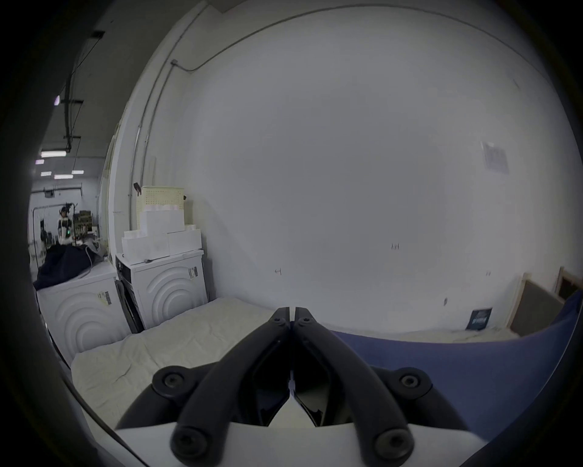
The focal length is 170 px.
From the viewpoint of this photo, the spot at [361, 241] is 0.803 m away.
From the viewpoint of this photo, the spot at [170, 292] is 0.897 m away.
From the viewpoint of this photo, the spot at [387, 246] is 0.749 m away.
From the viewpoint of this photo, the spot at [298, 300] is 0.981 m away.
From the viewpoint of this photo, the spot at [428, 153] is 0.602 m away.
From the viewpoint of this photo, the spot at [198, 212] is 1.328 m away.
